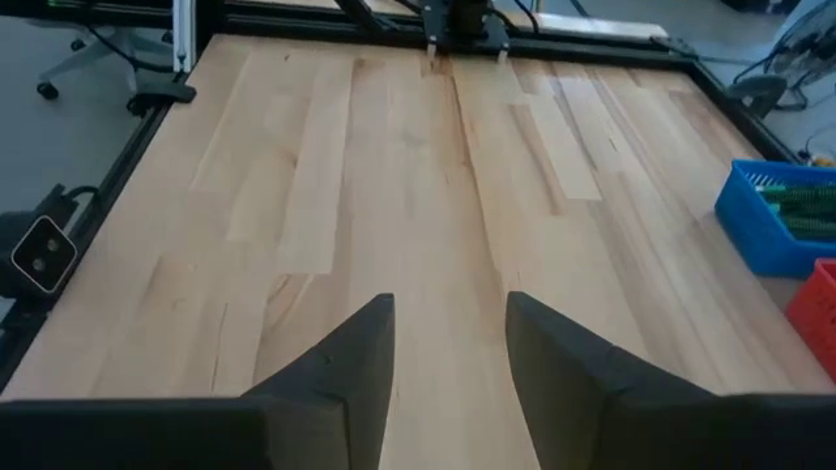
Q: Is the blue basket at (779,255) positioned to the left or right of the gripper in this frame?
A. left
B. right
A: B
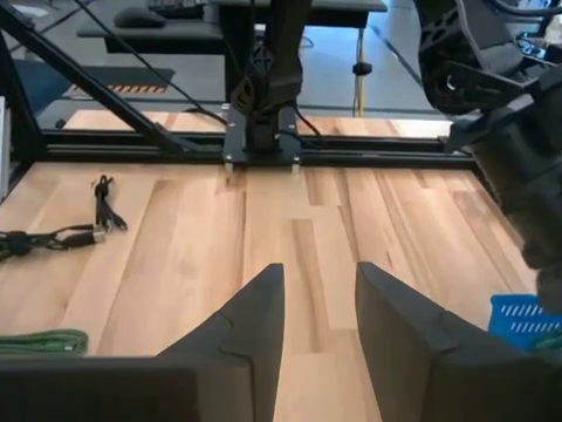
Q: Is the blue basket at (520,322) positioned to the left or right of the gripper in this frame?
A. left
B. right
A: B
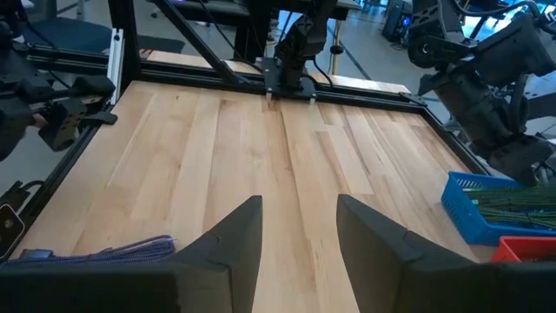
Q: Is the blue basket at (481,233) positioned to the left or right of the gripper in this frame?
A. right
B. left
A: A
